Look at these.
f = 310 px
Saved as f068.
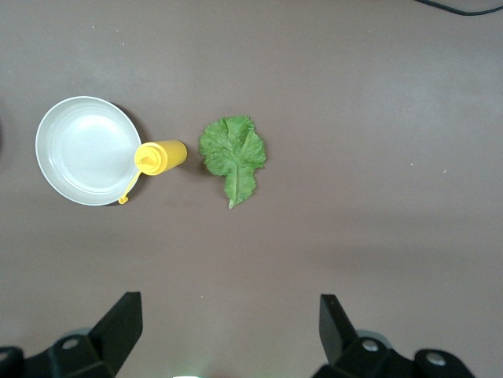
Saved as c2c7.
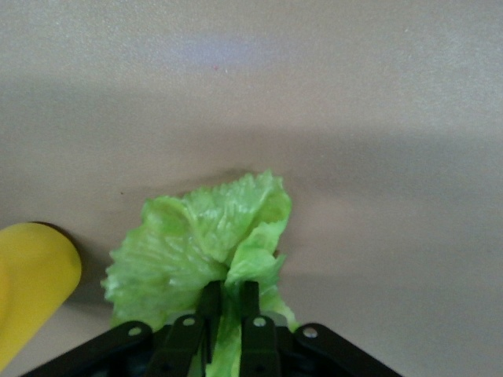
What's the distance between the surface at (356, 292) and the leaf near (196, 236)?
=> Approx. 0.097 metres.
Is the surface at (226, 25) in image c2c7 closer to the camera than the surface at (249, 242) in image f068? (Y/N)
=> Y.
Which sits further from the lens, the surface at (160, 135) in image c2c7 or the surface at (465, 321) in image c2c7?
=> The surface at (465, 321) in image c2c7.
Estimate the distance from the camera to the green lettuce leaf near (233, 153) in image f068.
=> Approx. 0.553 metres.
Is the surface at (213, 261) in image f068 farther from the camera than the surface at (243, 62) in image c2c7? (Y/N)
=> Y.
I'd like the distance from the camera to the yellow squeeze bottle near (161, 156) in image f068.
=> Approx. 0.430 metres.
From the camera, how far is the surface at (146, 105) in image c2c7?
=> Approx. 0.140 metres.
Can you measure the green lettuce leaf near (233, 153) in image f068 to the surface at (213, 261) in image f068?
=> Approx. 0.222 metres.
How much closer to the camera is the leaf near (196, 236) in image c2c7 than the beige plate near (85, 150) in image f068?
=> 0.435 metres.
